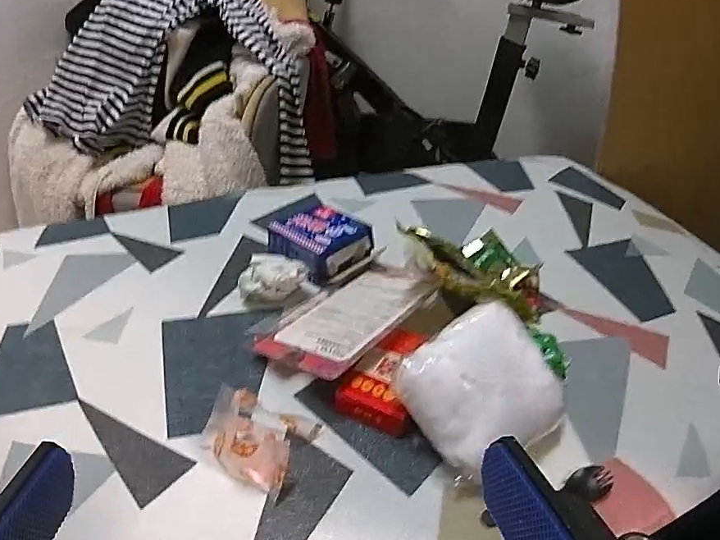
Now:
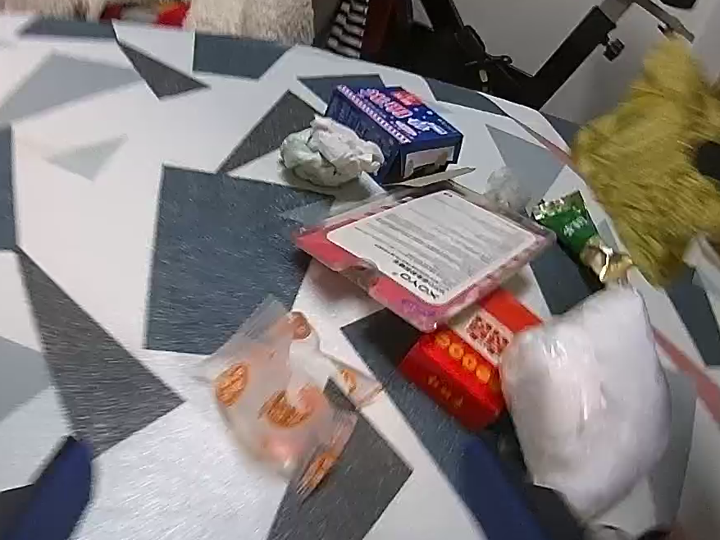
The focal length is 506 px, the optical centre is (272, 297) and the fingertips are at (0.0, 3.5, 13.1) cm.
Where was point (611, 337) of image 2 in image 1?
[463, 339]
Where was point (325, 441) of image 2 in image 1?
[280, 463]
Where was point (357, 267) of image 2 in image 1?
[291, 353]
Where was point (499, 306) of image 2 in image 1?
[404, 345]
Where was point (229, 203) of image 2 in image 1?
[209, 335]
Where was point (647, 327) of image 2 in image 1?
[511, 317]
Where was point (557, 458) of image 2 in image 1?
[444, 435]
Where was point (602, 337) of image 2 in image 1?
[455, 341]
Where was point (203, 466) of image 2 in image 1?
[212, 497]
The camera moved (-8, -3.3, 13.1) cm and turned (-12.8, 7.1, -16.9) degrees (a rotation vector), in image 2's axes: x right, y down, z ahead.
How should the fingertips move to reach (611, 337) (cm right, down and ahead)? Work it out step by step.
Same point in image 1: (463, 339)
Lens distortion: too large to triangulate
Depth by eye ≈ 20.9 cm
Right of the camera ≈ 16.8 cm
Down from the camera ≈ 2.0 cm
Offset = (right, down, depth) − fingertips = (16.8, 2.0, 20.9) − (0.0, 3.5, 13.1) = (16.8, -1.5, 7.8) cm
Between the fingers? no
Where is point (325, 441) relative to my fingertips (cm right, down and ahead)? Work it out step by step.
Same point in image 1: (280, 463)
Lens distortion: small
Corrected for the turn = (280, 463) rotated by (12.8, -7.1, 16.9) degrees = (188, 333)
Disparity in x = 188 − 325 = -137 px
Pixels from centre = 188 − 272 = -84 px
Depth = (focal length × move right − pixels from centre × move ahead) ÷ disparity = (506 × (-8) − (-84) × 13.1) ÷ (-137) = (-4048 − (-1100.4)) ÷ (-137) = -2947.6 ÷ (-137) = 21.5 cm
Right of the camera ≈ 2.3 cm
Down from the camera ≈ 6.3 cm
Offset = (right, down, depth) − fingertips = (2.3, 6.3, 21.5) − (0.0, 3.5, 13.1) = (2.3, 2.8, 8.4) cm
Between the fingers? no
